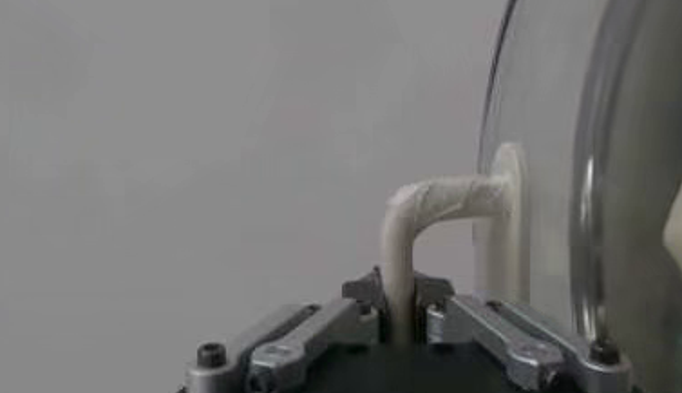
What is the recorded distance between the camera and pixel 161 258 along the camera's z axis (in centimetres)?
51.9

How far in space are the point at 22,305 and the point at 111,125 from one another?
0.547ft

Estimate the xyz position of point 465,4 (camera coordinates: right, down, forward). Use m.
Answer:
(0.115, -0.177, 0.534)

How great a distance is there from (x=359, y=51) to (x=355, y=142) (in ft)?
0.271

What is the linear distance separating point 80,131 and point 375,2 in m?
0.283

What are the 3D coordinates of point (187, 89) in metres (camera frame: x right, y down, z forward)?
(-0.134, -0.094, 0.519)

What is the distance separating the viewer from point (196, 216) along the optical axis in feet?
1.709

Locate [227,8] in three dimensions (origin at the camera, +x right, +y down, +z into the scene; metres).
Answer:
(-0.101, -0.167, 0.520)

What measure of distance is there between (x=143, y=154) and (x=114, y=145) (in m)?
0.026

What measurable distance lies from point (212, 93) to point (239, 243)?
5.23 inches

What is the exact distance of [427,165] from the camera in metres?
0.532

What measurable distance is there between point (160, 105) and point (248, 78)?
8.0cm

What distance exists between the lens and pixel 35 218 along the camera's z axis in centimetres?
51.6

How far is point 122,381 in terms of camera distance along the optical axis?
1.695 ft

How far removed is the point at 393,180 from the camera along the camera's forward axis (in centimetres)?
53.0

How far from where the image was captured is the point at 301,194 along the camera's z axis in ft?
1.729

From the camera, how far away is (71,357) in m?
0.516

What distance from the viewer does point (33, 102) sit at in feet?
1.690
